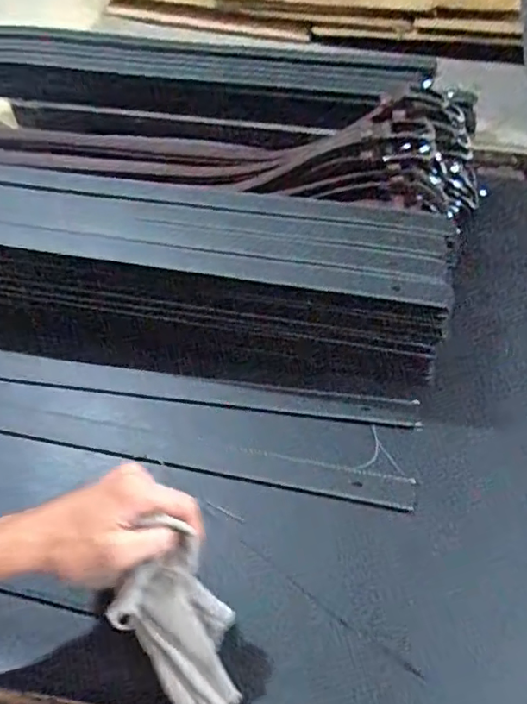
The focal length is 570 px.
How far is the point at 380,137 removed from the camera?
0.68 meters

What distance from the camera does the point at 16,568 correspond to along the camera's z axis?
13.79 inches

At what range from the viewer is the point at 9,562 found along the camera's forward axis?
35.0 cm

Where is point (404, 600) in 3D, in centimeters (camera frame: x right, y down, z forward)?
(11.0, 19.7, 41.8)

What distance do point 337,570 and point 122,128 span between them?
0.80 m

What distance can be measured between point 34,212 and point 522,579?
596mm

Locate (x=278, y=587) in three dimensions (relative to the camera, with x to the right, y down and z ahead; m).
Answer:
(0.012, 0.189, 0.425)

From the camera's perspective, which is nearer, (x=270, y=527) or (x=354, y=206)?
(x=270, y=527)

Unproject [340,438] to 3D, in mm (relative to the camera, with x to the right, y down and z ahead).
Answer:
(73, 87, 529)

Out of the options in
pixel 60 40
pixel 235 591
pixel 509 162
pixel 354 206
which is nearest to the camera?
pixel 235 591

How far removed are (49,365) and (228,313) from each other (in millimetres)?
201

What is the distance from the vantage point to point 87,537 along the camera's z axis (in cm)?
34.9

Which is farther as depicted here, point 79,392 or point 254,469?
point 79,392

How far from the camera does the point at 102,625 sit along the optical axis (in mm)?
416

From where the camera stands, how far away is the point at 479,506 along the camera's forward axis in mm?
471

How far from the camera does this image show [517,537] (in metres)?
0.45

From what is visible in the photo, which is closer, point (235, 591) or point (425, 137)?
point (235, 591)

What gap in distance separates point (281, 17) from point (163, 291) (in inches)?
32.09

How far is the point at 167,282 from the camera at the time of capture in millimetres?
582

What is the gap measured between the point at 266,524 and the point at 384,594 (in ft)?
0.36

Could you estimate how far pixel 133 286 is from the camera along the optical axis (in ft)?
1.95

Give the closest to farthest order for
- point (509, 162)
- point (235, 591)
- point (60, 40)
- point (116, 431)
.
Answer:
point (235, 591)
point (116, 431)
point (509, 162)
point (60, 40)
